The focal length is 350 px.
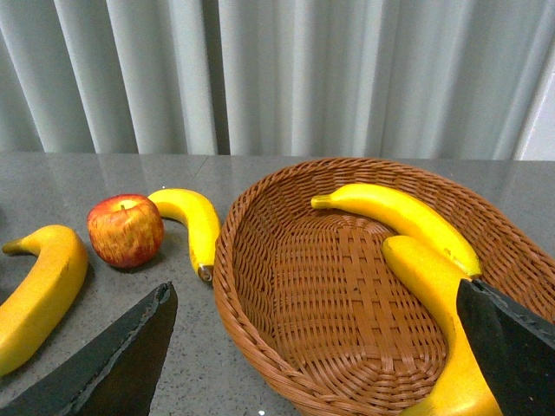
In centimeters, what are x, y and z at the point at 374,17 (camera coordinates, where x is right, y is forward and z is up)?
(14.9, 53.1, 30.2)

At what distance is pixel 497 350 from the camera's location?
85 millimetres

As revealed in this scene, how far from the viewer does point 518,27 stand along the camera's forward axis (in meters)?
0.537

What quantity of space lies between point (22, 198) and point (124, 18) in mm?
314

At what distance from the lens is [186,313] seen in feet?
0.986

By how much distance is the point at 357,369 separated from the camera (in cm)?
24.0

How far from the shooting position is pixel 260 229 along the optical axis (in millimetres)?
355

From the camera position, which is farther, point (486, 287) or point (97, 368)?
point (486, 287)

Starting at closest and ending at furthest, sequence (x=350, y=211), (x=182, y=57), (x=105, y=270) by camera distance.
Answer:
(x=105, y=270), (x=350, y=211), (x=182, y=57)

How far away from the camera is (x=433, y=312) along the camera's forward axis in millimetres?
270

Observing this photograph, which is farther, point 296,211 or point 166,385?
point 296,211

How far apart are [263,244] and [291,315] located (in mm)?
87

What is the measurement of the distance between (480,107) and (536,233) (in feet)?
0.976

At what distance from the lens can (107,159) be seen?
0.622 metres

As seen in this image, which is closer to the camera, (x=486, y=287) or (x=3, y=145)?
(x=486, y=287)

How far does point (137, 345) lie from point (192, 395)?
189 mm

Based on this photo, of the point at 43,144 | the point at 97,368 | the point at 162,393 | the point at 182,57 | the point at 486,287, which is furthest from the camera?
the point at 43,144

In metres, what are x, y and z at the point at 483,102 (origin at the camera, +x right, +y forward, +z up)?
(0.362, 0.604, 0.194)

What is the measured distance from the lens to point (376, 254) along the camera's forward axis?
354 mm

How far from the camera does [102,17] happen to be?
56.1 cm

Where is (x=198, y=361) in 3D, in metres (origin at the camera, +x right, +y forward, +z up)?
(-0.060, 0.259, -0.113)

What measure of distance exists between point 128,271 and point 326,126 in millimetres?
445

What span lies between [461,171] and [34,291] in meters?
0.601
